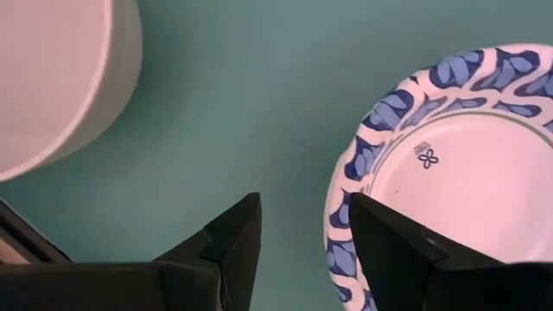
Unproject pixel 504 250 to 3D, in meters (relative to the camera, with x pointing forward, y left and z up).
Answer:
(0.187, -0.152, -0.062)

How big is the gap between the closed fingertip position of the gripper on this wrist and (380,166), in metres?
0.088

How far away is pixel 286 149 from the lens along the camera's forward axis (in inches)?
7.54

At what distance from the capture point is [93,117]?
124 millimetres

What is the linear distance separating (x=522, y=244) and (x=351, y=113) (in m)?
0.143

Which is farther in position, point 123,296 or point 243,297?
point 243,297

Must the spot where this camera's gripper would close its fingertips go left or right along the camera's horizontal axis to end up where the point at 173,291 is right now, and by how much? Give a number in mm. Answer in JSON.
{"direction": "left", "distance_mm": 25}

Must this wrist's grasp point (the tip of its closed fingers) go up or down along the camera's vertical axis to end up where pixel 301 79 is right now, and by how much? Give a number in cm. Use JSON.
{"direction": "up", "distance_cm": 7.2}

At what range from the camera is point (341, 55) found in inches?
7.30

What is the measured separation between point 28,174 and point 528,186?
0.345m

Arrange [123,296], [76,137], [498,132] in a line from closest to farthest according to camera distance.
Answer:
[123,296] → [76,137] → [498,132]

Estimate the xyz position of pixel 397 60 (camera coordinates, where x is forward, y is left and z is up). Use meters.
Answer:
(0.184, -0.078, 0.065)

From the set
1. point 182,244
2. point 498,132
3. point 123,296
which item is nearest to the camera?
point 123,296

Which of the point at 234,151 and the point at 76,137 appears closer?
the point at 76,137

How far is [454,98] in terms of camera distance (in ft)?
0.508

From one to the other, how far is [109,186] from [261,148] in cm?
11.2

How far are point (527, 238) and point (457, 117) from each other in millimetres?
94

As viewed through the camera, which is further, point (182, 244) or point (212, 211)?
point (212, 211)

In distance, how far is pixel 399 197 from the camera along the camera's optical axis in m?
0.186

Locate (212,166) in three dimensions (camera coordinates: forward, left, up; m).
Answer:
(0.194, 0.046, -0.005)

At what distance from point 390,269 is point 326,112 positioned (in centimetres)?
13.0

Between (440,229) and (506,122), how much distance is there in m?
0.080

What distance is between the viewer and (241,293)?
0.076 m

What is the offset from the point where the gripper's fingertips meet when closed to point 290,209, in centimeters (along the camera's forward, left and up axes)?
(8.5, 0.2, -1.6)

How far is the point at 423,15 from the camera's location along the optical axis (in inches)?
7.14

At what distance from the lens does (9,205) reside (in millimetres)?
202

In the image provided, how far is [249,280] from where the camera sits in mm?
86
